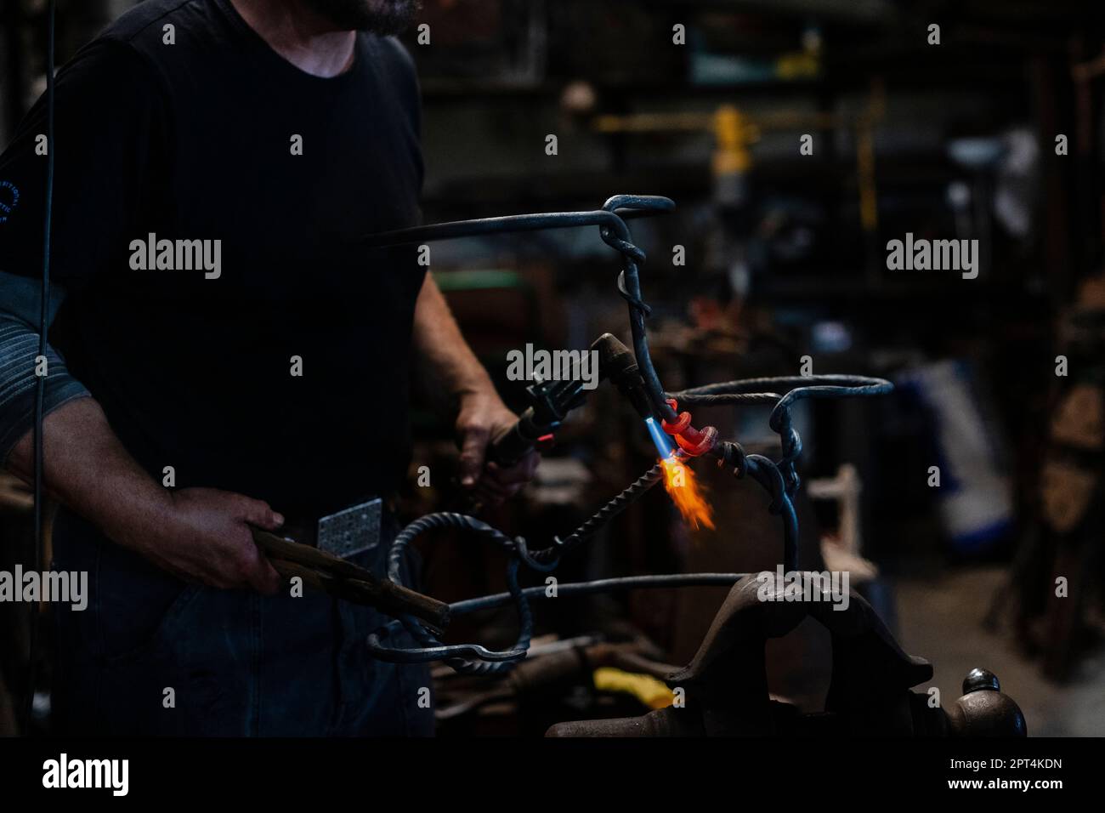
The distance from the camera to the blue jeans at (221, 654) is 1.685m.
